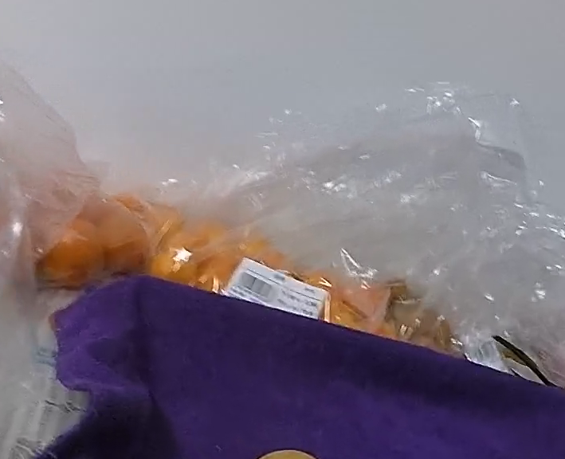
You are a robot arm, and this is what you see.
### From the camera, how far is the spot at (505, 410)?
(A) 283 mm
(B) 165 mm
A

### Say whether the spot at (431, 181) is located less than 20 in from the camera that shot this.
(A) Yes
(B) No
A

